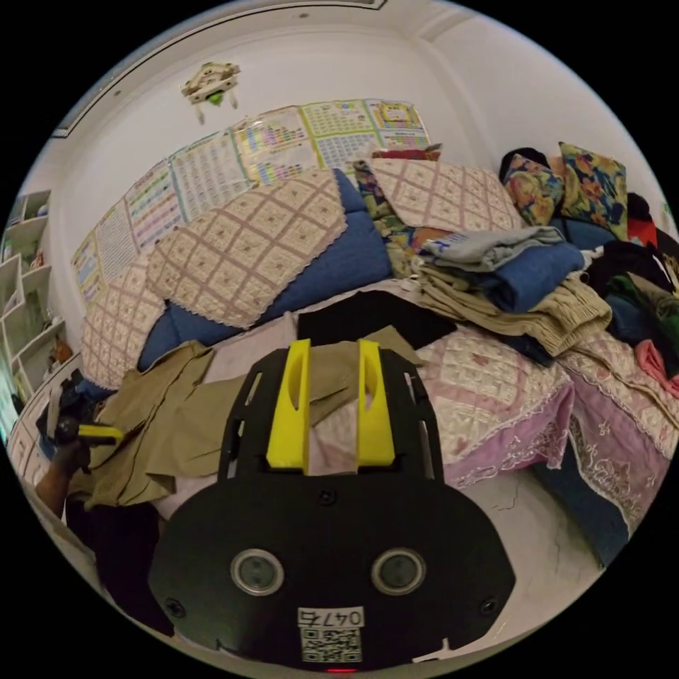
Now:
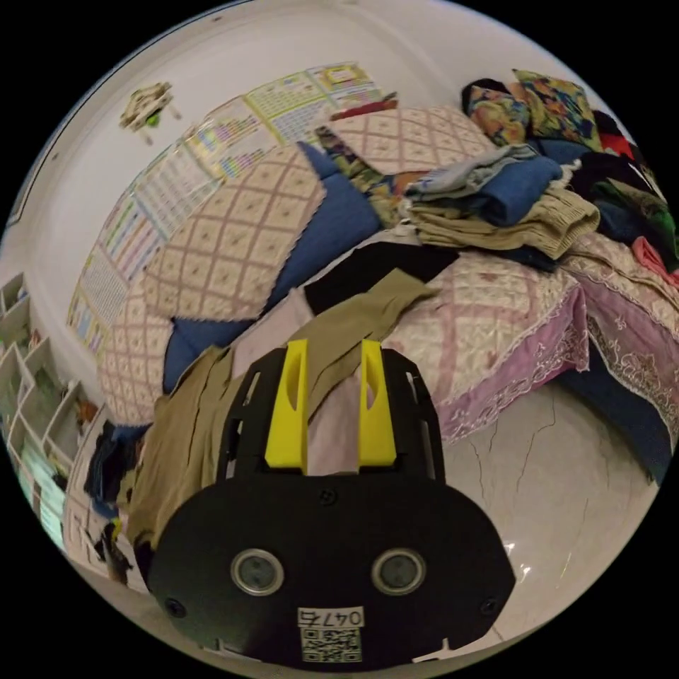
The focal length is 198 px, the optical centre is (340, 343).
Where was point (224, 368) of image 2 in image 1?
[199, 368]
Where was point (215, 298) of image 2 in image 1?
[212, 296]
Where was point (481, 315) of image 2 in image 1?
[462, 399]
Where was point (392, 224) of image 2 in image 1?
[401, 275]
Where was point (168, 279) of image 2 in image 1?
[174, 262]
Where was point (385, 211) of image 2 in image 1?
[398, 261]
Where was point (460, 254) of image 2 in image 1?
[458, 327]
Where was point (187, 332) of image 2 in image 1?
[176, 318]
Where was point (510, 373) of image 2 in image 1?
[477, 460]
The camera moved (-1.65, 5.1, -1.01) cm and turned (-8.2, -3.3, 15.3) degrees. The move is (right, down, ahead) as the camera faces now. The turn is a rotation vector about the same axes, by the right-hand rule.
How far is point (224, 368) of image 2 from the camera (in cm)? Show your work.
Match in image 1: (199, 368)
Lens distortion: too large to triangulate
Estimated depth ≈ 81.0 cm
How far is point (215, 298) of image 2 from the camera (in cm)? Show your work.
Match in image 1: (212, 296)
Lens distortion: too large to triangulate
Estimated depth ≈ 92.0 cm
